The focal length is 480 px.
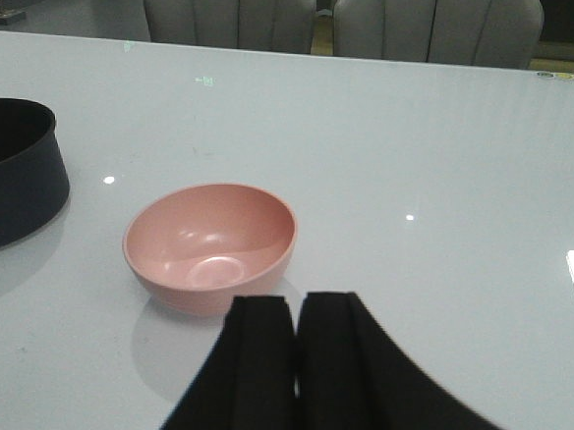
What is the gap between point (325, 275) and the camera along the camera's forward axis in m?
0.428

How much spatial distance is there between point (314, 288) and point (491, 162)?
0.311 metres

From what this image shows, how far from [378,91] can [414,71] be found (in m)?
0.119

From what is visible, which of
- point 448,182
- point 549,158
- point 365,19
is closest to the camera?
point 448,182

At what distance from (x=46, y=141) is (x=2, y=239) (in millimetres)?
97

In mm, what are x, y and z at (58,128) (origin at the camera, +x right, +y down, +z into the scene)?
(-310, -118, 656)

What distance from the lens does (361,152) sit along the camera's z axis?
0.608 metres

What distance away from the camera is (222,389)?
0.261 ft

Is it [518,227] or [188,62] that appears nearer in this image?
[518,227]

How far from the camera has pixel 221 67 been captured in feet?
2.794

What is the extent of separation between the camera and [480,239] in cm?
47.1

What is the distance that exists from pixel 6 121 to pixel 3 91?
28.4 centimetres

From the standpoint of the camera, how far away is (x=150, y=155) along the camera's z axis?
0.598 meters

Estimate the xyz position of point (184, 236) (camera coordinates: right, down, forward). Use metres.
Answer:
(-0.091, 0.019, 0.430)

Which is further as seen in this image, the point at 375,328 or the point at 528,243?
the point at 528,243

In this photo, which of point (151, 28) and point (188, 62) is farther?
point (151, 28)

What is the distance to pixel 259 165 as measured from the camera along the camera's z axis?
580mm

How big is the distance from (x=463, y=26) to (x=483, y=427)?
1266 mm

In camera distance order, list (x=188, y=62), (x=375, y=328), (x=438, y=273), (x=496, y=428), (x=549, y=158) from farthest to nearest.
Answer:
(x=188, y=62) > (x=549, y=158) > (x=438, y=273) > (x=375, y=328) > (x=496, y=428)

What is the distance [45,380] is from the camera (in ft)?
1.130

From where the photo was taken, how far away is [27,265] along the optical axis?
437mm

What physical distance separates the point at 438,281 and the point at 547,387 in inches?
4.46

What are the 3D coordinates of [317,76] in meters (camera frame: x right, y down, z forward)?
(0.053, -0.238, 0.822)
